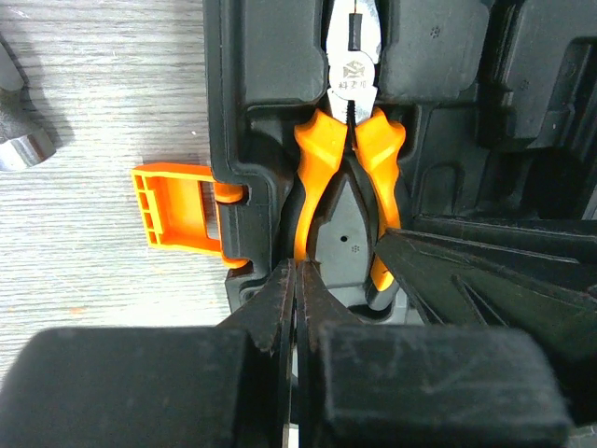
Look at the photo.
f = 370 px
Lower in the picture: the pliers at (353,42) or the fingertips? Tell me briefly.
In the picture, the fingertips appear lower than the pliers at (353,42).

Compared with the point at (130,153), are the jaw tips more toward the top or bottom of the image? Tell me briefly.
The jaw tips are closer to the bottom edge than the point at (130,153).

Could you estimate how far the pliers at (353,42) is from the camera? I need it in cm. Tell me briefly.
11.4 cm from the camera.

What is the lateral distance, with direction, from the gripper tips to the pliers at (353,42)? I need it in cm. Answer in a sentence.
It's 1.9 cm right.

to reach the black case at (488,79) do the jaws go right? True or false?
true

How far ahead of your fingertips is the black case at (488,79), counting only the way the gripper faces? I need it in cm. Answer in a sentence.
The black case at (488,79) is 3.9 cm ahead.

